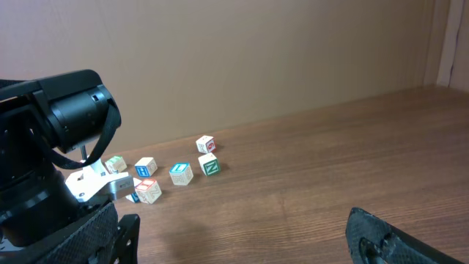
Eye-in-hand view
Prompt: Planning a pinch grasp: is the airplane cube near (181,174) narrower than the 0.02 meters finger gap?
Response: No.

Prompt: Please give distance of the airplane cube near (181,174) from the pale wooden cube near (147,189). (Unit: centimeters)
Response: 6.3 centimeters.

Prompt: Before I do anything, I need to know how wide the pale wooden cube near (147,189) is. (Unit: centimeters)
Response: 3.9 centimeters.

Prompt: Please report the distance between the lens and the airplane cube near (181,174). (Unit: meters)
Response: 0.435 meters.

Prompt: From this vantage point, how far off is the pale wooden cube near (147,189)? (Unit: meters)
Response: 0.409 meters.

